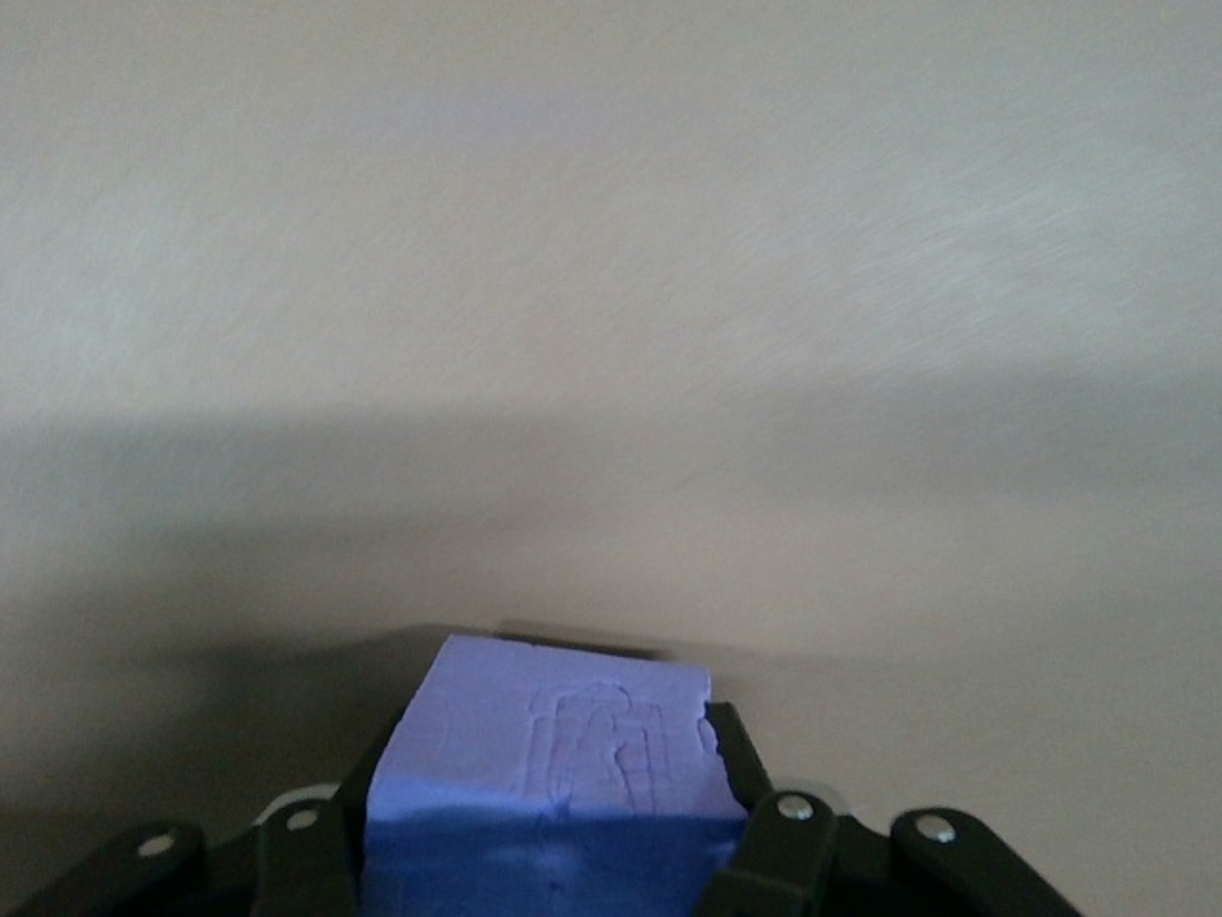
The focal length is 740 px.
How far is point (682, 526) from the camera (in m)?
0.18
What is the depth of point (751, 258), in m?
0.17
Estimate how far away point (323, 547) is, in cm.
18.1
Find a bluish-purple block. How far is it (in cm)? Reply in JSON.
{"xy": [548, 782], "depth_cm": 11.7}
